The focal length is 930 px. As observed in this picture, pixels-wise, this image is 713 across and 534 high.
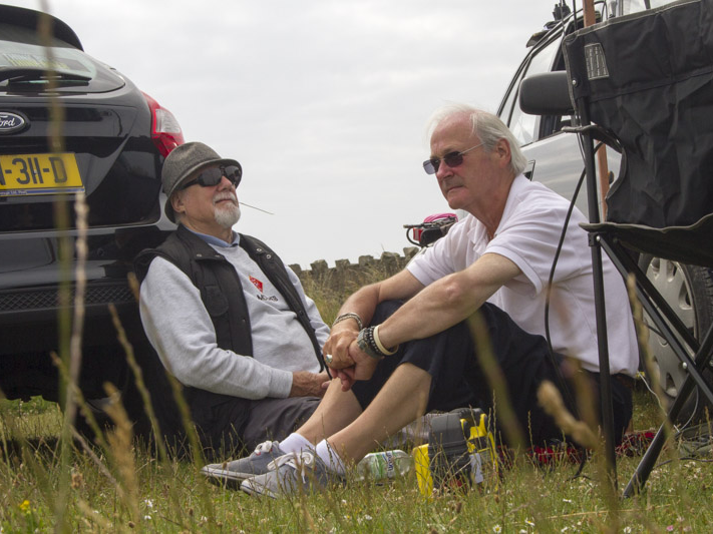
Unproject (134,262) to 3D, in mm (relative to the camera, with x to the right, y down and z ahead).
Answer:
(-946, -17, 3969)

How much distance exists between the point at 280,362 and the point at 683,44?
2524mm

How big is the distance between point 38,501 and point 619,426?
1.96m

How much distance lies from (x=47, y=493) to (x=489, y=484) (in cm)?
172

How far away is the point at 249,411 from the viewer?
401 cm

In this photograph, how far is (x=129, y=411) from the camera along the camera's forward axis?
4528mm

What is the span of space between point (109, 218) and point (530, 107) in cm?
192

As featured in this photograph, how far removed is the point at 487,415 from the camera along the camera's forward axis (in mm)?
3037

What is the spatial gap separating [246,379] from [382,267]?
8108mm

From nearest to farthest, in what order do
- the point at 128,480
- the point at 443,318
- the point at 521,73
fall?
1. the point at 128,480
2. the point at 443,318
3. the point at 521,73

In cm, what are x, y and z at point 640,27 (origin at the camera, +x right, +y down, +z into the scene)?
(70, -59, 228)

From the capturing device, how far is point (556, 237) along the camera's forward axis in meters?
3.36

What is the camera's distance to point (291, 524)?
2131 millimetres

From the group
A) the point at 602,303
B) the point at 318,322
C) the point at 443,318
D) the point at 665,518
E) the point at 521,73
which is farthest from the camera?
the point at 521,73

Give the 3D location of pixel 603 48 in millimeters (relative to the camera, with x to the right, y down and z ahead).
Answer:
(623, -552, 2349)

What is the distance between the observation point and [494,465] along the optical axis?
8.09ft

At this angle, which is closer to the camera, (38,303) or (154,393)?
(38,303)

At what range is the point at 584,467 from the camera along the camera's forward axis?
3017 millimetres

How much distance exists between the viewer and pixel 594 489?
238 centimetres

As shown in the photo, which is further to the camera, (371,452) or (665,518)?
(371,452)

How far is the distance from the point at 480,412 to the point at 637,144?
1.15 m

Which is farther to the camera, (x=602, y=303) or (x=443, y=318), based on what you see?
(x=443, y=318)

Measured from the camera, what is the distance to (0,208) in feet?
11.7
